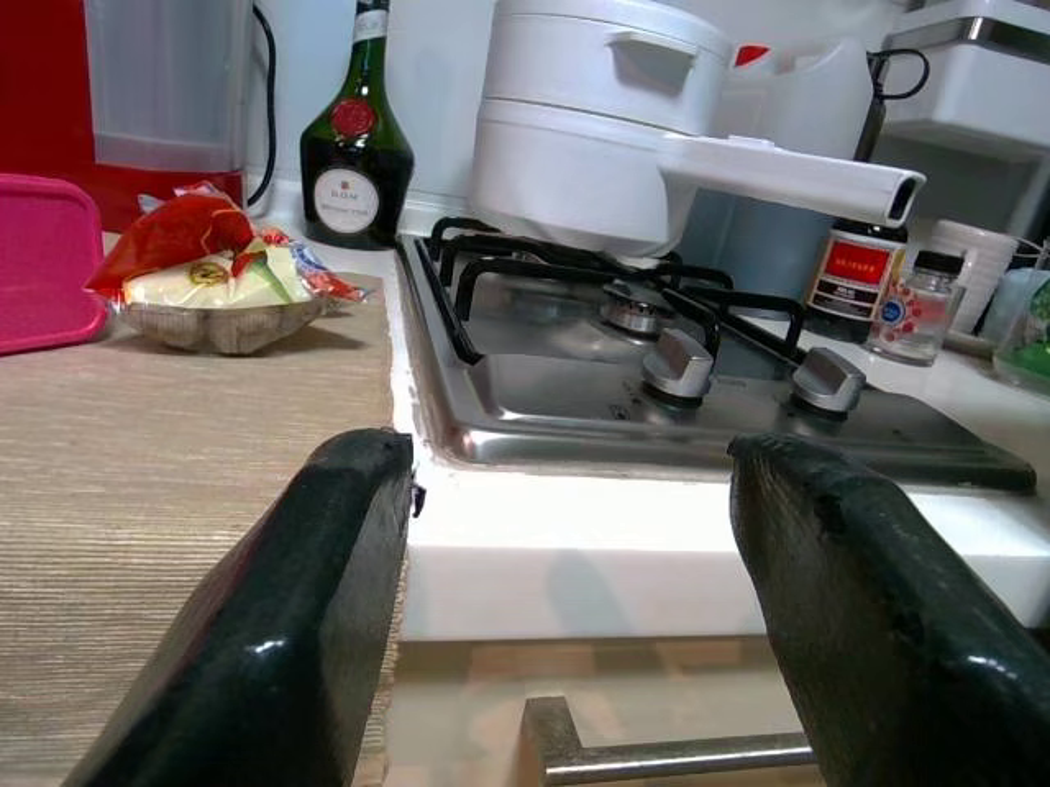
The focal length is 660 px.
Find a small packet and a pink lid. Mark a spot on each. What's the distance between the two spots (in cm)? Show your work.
Small packet: pixel (191, 277), depth: about 27.4 cm
Pink lid: pixel (50, 220), depth: about 25.5 cm
Gap across the image: about 4.9 cm
Depth gap = 27.4 - 25.5 = 1.9 cm
Total distance = sqrt(gap across the image^2 + depth gap^2) = sqrt(4.9^2 + 1.9^2) = 5.3 cm
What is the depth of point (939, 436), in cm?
32.2
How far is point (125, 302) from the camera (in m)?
0.263
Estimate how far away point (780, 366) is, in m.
0.431
